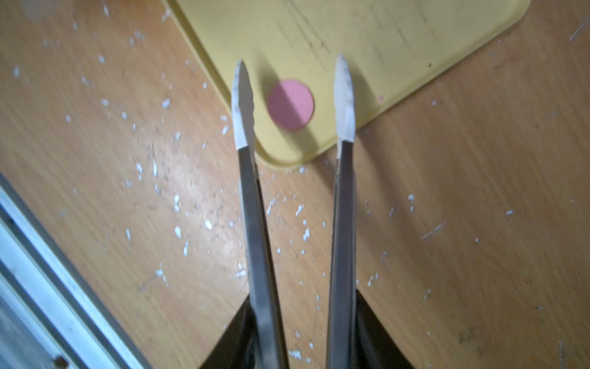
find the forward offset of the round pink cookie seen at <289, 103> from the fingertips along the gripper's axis 0.143 m
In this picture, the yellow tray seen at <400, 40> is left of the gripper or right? right
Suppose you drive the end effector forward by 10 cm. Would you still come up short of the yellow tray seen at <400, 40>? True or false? true
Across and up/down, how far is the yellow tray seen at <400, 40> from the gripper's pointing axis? 0.096 m right; 0.113 m up
